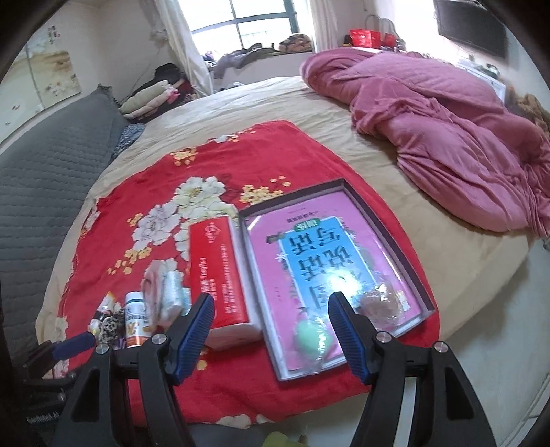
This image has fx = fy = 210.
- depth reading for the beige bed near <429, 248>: 30.2 centimetres
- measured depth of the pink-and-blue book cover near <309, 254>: 34.1 centimetres
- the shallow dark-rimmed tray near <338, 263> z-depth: 31.9 centimetres
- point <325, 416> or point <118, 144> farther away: point <118, 144>
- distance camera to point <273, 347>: 25.1 centimetres
